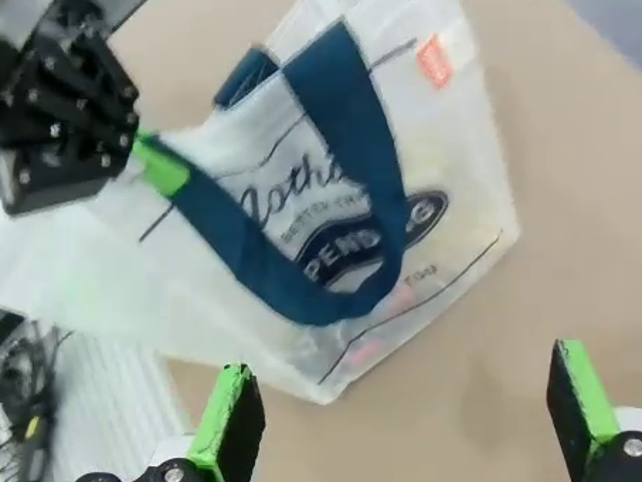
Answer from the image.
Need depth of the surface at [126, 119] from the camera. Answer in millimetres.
The surface at [126, 119] sits about 250 millimetres away.
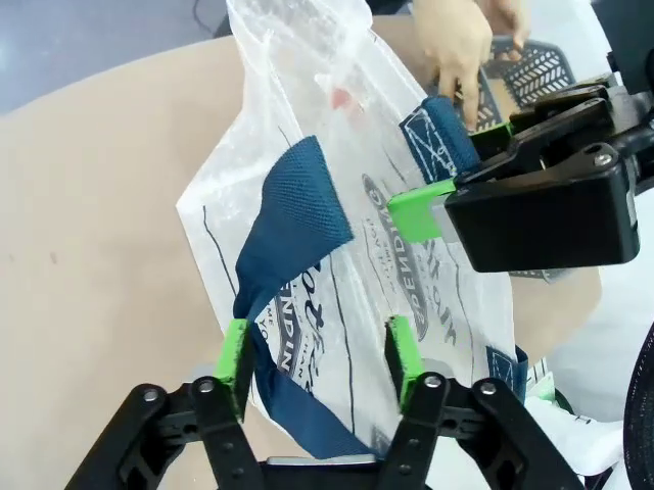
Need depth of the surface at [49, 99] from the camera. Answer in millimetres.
The surface at [49, 99] sits about 317 millimetres away.
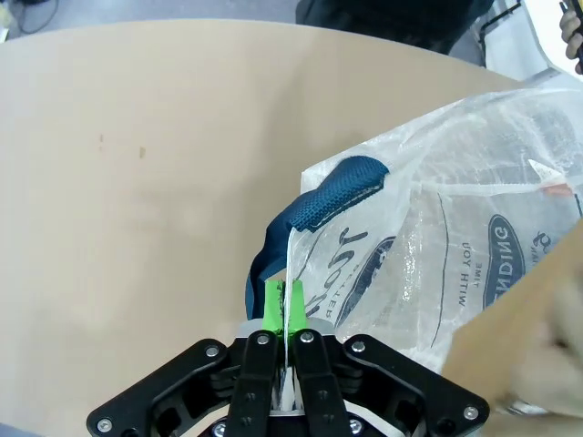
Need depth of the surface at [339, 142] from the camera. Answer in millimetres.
The surface at [339, 142] sits about 406 millimetres away.
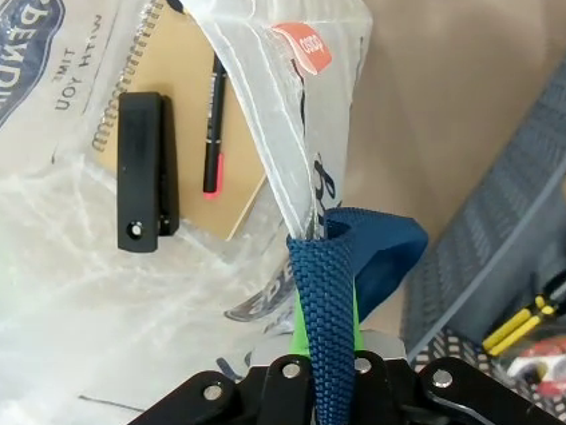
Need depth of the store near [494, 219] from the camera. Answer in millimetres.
The store near [494, 219] sits about 283 millimetres away.
